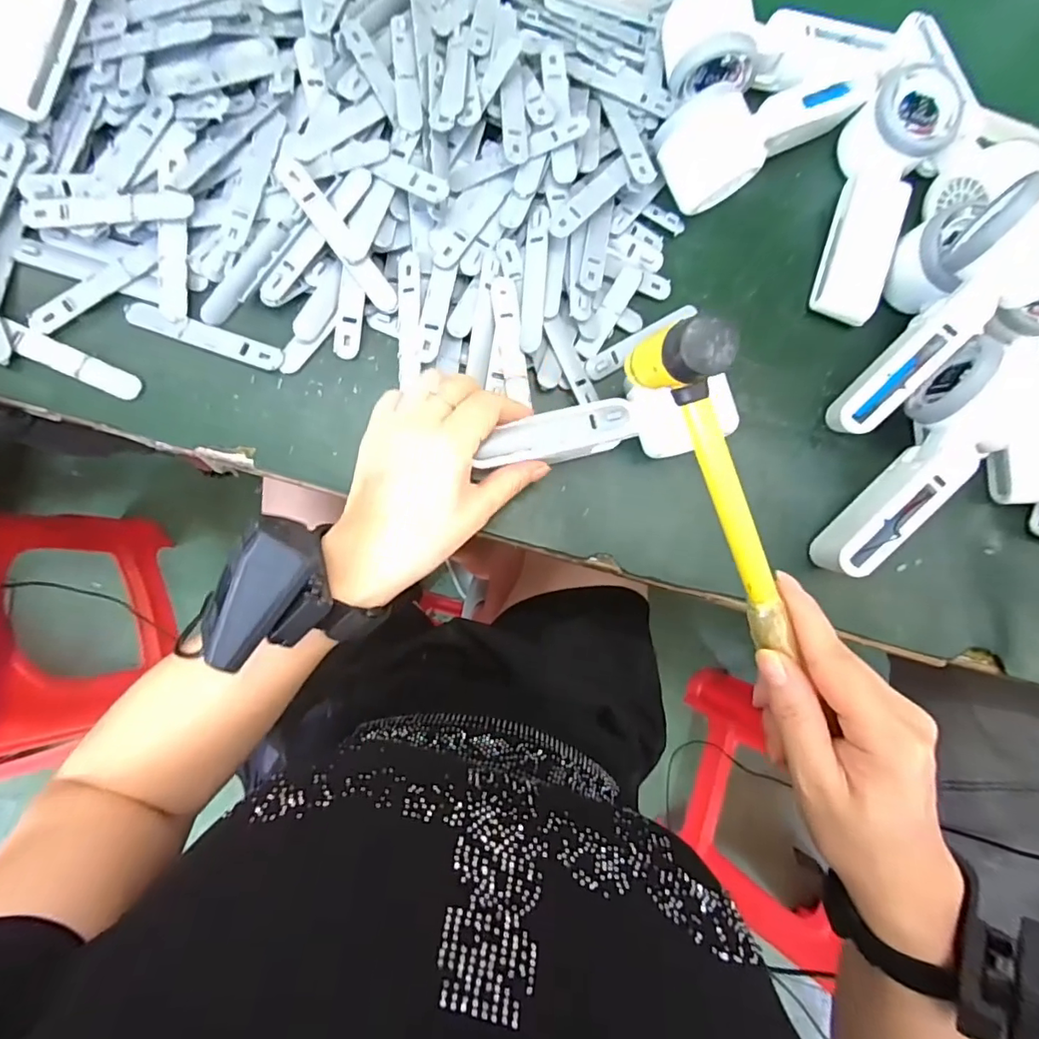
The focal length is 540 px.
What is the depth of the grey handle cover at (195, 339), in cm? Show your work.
Edge pixels: (124, 309), (282, 363)
Actual size ≈ 10.0 cm
Size in pixels = √((282 - 124)² + (363 - 309)²) = 167 px
Distance from the camera = focal length × actual size / size in pixels = 540 × 10.0 / 167 = 32.3 cm
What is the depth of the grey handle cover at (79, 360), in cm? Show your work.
Edge pixels: (7, 334), (140, 394)
Actual size ≈ 8.4 cm
Size in pixels = √((140 - 7)² + (394 - 334)²) = 146 px
Distance from the camera = focal length × actual size / size in pixels = 540 × 8.4 / 146 = 31.1 cm
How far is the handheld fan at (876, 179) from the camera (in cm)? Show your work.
Edge pixels: (933, 63), (815, 312)
Actual size ≈ 19.9 cm
Size in pixels = √((933 - 815)² + (312 - 63)²) = 276 px
Distance from the camera = focal length × actual size / size in pixels = 540 × 19.9 / 276 = 38.9 cm
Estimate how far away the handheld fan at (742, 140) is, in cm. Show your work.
Edge pixels: (677, 207), (874, 77)
Actual size ≈ 16.3 cm
Size in pixels = √((874 - 677)² + (207 - 77)²) = 236 px
Distance from the camera = focal length × actual size / size in pixels = 540 × 16.3 / 236 = 37.3 cm
